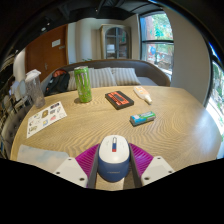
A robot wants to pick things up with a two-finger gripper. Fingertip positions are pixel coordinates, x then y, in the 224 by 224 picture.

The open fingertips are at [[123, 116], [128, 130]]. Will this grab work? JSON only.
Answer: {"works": false, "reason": "misses"}

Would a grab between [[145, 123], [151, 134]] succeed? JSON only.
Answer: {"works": false, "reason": "finger_hits_object"}

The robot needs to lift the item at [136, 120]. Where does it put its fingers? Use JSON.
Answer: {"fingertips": [[135, 114], [154, 124]]}

